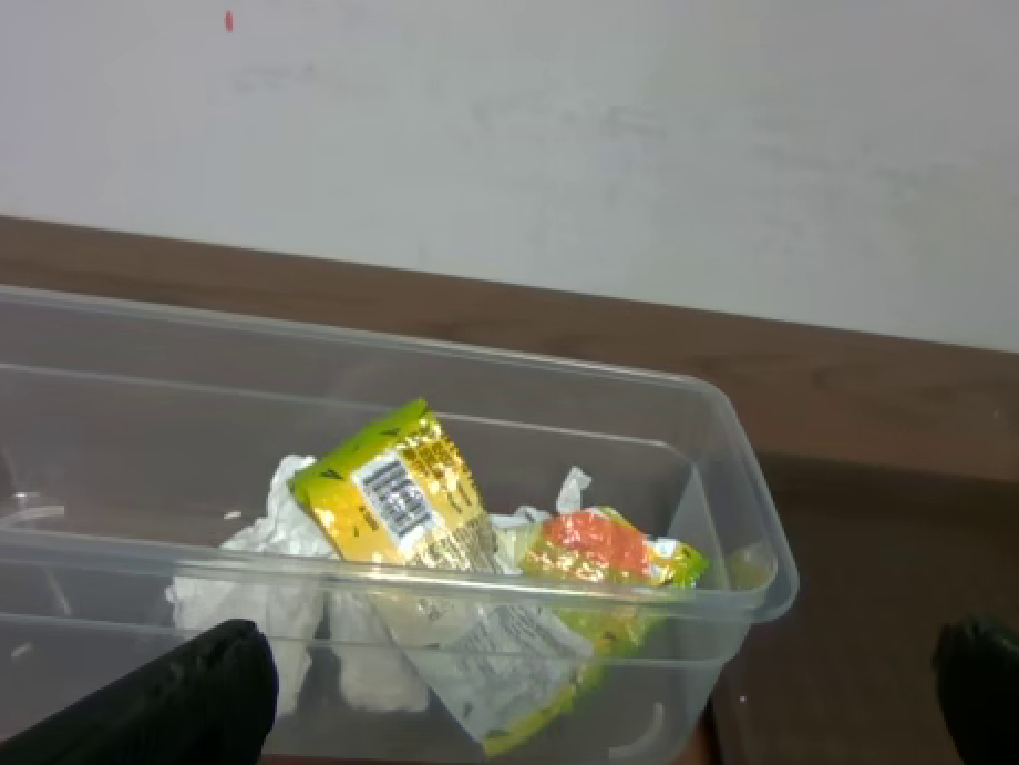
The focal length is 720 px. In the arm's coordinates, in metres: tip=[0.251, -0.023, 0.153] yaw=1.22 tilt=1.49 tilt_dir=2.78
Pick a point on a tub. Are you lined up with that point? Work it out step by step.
Tub: at (21, 544)
Going straight down, the gripper lands: below the image
Gap right in the image ≈ -0.133 m
Gap up in the image ≈ 0.069 m
Image right, in the arm's axes = (cos(yaw), sin(yaw)) = (cos(1.22), sin(1.22)) = (0.344, 0.939)
Image up, in the arm's axes = (-sin(yaw), cos(yaw)) = (-0.939, 0.344)
Move = gap right * image right + gap up * image up = -0.133 * (0.344, 0.939) + 0.069 * (-0.939, 0.344) = (-0.111, -0.101) m
Target = tip + move = (0.251, -0.023) + (-0.111, -0.101) = (0.140, -0.124) m
Distance to move = sqrt((-0.111)^2 + (-0.101)^2) = 0.150 m
Lined up (within 0.02 m)? 0.150 >= 0.02, so no
